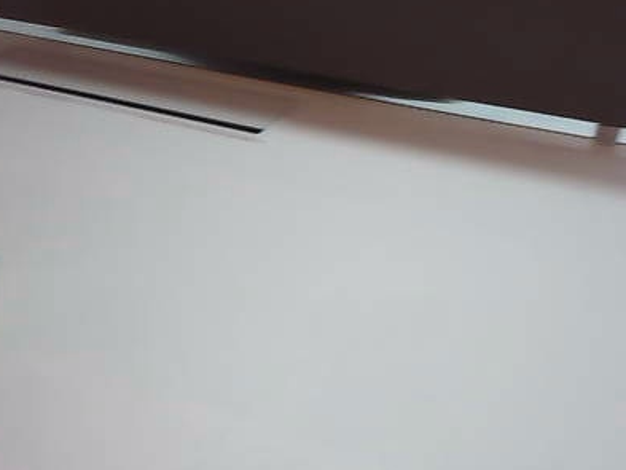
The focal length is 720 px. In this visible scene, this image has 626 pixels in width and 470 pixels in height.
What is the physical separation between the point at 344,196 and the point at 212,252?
5.29 inches

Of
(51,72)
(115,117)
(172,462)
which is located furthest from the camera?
(51,72)

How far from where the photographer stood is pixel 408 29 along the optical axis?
72.8cm

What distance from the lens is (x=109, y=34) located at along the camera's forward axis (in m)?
0.89

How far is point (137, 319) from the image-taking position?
1.535 feet

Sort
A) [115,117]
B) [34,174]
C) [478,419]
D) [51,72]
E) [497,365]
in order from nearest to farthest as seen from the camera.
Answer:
[478,419] → [497,365] → [34,174] → [115,117] → [51,72]

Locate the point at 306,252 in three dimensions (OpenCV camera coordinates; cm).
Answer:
(-0.5, 1.3, 53.8)

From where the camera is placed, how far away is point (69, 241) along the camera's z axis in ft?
1.79

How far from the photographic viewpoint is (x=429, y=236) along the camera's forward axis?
1.842 ft

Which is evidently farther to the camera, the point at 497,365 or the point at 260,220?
the point at 260,220

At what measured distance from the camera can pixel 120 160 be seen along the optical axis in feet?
2.18

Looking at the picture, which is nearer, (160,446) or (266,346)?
(160,446)

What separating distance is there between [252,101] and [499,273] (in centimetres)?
38.0

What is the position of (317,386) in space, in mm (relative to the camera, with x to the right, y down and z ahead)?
(3, 87, 416)

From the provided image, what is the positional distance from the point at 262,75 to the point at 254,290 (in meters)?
0.43

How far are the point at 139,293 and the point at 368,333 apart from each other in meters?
0.16

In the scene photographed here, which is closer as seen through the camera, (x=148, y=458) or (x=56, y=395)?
(x=148, y=458)

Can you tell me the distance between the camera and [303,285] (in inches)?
19.76

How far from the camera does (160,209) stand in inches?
23.15

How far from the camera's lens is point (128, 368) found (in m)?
0.43

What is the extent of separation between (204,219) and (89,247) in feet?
0.29

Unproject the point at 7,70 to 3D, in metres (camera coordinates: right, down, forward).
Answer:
(-0.347, -0.186, 0.851)

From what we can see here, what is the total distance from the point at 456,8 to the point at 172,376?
461 mm
